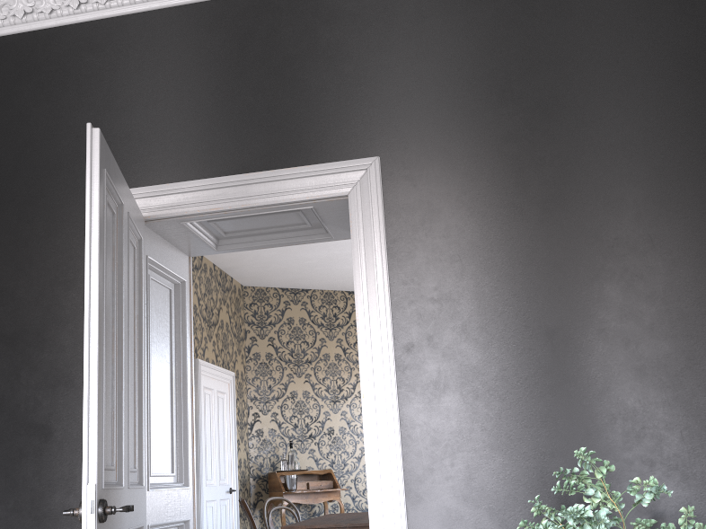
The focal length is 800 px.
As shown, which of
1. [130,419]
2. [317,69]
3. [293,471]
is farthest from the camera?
[293,471]

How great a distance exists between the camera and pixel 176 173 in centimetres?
398

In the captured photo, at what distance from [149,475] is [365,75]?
7.19ft

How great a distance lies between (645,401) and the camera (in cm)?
335

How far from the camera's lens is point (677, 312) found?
3418 millimetres

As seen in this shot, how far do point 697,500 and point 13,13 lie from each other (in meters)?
4.12

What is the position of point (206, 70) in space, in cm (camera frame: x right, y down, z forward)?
(-75, -99, 410)

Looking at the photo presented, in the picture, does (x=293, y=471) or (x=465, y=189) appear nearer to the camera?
(x=465, y=189)

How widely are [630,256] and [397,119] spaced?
1.24m

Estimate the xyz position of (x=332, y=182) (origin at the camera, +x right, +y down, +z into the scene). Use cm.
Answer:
(-10, -39, 383)

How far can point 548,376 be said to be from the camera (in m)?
3.44

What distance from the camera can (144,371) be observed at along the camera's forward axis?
3.70 m

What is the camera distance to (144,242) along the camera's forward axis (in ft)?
12.7

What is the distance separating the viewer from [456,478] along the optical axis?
340cm

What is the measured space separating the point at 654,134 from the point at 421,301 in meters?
1.27

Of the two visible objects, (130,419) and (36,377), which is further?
(36,377)

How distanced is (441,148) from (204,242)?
1.41 m

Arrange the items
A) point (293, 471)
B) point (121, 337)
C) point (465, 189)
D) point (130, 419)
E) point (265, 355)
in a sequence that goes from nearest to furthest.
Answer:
1. point (121, 337)
2. point (130, 419)
3. point (465, 189)
4. point (293, 471)
5. point (265, 355)

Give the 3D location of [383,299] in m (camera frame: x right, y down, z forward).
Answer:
(0.14, 0.16, 3.61)

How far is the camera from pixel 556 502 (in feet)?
10.8

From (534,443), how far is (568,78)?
1.68 meters

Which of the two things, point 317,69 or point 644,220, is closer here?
point 644,220

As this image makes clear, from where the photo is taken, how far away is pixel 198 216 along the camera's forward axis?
13.0ft
